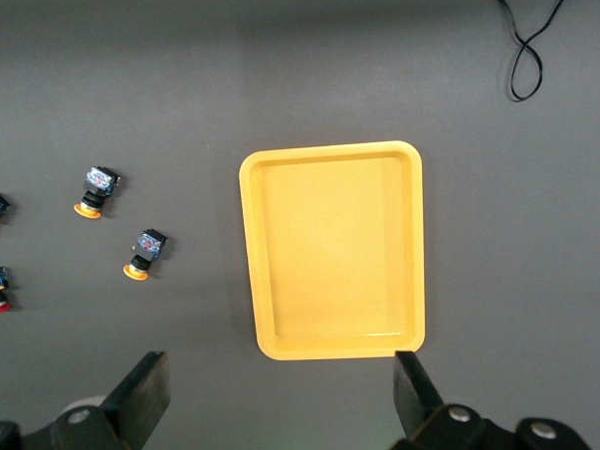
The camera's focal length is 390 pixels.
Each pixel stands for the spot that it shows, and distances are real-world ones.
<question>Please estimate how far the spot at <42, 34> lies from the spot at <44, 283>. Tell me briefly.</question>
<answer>Straight line: 40 cm.</answer>
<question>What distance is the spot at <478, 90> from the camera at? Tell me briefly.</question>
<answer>Maybe 55 cm.</answer>
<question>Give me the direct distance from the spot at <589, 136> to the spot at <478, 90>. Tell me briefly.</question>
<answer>They're about 17 cm apart.</answer>
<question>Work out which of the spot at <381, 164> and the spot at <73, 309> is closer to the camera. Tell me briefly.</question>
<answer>The spot at <381, 164>, it seems.</answer>
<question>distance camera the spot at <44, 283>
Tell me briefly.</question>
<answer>I'd estimate 66 cm.</answer>
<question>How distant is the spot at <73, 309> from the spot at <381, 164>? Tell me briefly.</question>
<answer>~58 cm</answer>
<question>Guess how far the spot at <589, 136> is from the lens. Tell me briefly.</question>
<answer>Estimated at 55 cm.</answer>
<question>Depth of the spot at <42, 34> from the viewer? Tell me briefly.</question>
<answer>I'd estimate 58 cm.</answer>
